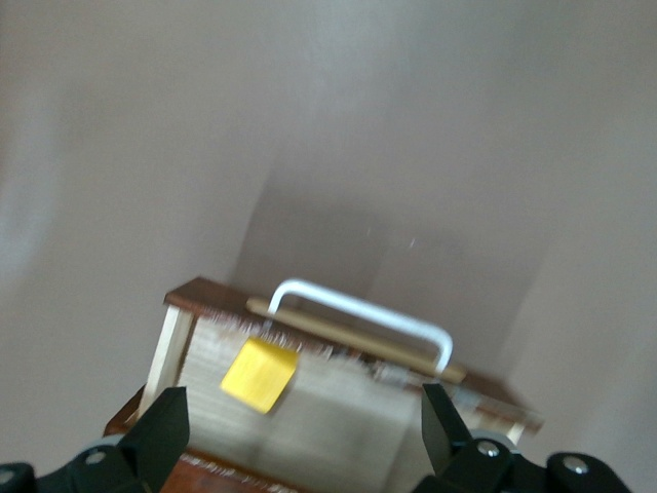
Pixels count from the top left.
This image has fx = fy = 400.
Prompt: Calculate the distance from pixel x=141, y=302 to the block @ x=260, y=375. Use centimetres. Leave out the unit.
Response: 24.9

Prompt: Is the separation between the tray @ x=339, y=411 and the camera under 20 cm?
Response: no

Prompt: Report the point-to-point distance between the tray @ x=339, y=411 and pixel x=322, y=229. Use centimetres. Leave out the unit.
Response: 20.7

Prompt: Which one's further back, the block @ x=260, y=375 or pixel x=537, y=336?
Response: pixel x=537, y=336

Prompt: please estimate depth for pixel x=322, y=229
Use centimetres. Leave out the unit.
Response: 48.6

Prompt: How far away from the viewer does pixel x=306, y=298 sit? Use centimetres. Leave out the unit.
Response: 49.0

